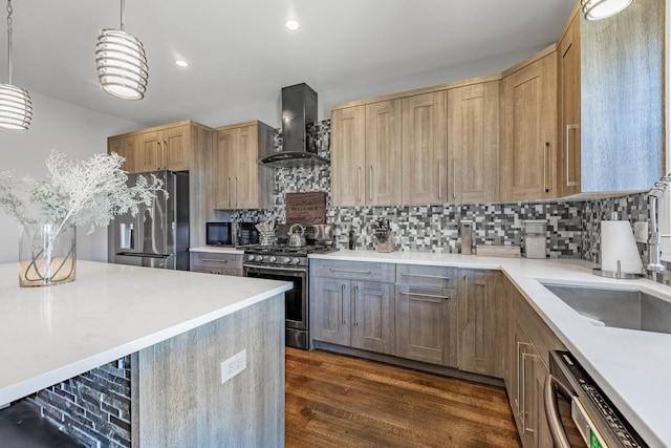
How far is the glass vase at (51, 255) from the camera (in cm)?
132.2
